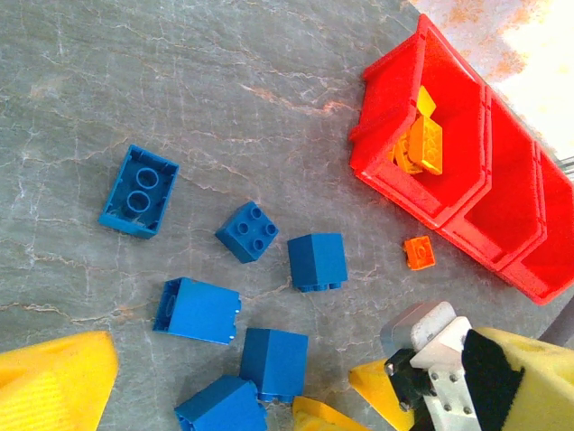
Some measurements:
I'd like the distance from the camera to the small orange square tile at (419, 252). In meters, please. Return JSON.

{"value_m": 0.373}

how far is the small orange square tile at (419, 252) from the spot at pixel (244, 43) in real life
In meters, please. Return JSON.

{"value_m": 0.267}

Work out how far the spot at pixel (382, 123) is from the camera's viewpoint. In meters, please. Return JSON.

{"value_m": 0.326}

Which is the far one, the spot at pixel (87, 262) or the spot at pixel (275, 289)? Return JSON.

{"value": "spot at pixel (275, 289)"}

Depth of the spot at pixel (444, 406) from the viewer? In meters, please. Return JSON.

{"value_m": 0.168}

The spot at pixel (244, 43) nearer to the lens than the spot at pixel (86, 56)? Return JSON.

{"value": false}

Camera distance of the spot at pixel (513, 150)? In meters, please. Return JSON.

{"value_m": 0.462}

